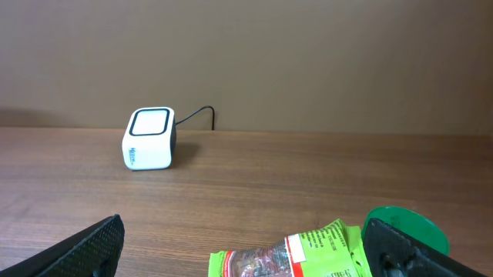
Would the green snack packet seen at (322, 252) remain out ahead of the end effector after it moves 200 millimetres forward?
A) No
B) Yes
A

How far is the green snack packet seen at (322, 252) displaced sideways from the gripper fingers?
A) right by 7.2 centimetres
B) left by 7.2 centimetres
A

